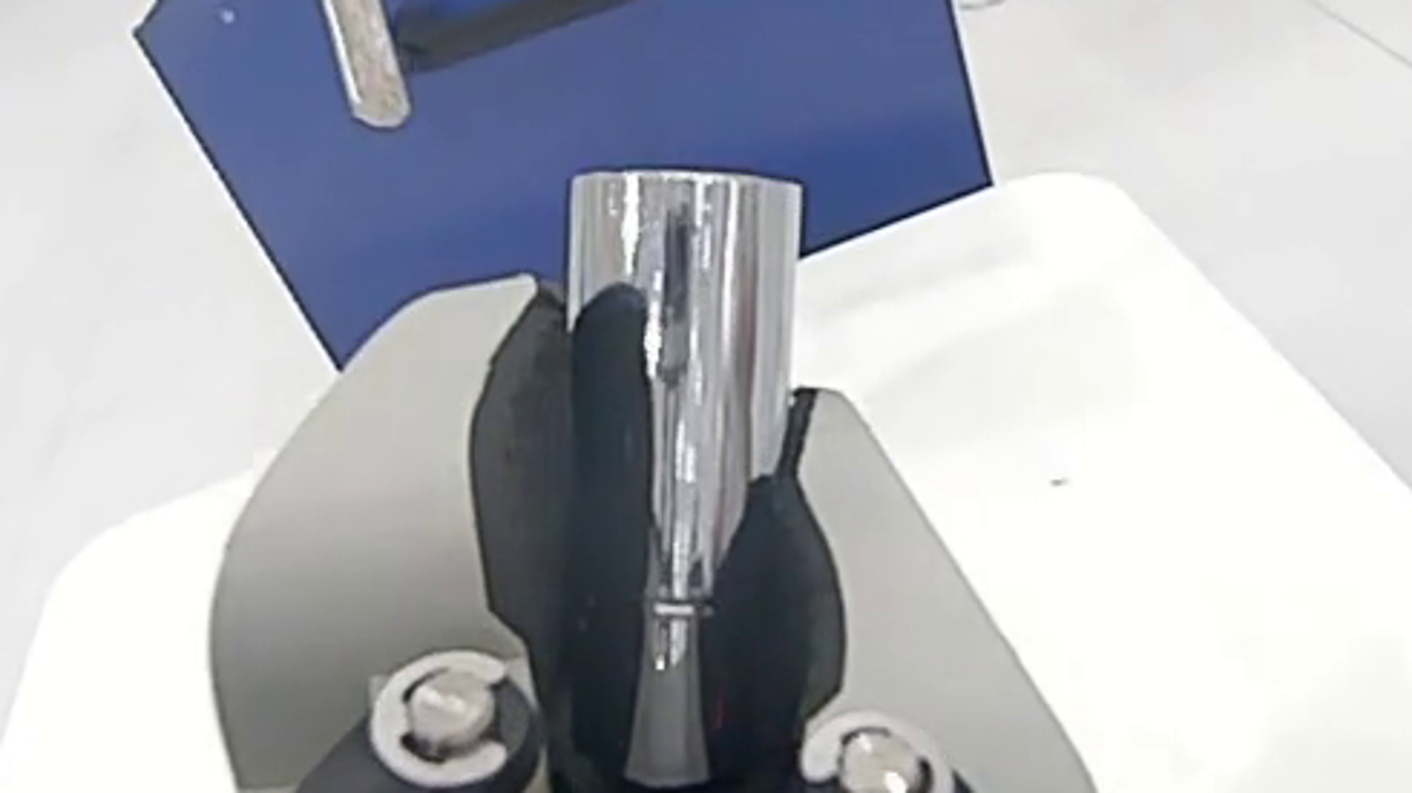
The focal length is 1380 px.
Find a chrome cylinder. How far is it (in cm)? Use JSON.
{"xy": [685, 443], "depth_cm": 12.0}
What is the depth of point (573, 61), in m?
0.713
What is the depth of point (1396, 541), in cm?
46.9
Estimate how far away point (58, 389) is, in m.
2.260
